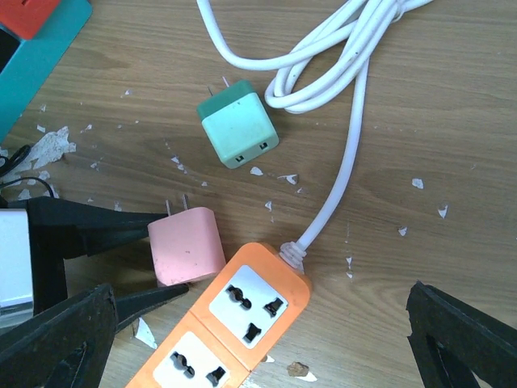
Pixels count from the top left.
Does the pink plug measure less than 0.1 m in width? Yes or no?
yes
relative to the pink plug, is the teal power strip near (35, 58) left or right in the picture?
left
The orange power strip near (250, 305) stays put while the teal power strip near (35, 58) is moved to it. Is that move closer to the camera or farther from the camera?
closer
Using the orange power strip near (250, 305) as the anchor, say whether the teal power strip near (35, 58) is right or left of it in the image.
left
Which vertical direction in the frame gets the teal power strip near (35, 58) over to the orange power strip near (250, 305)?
down
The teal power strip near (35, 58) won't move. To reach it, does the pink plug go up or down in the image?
up
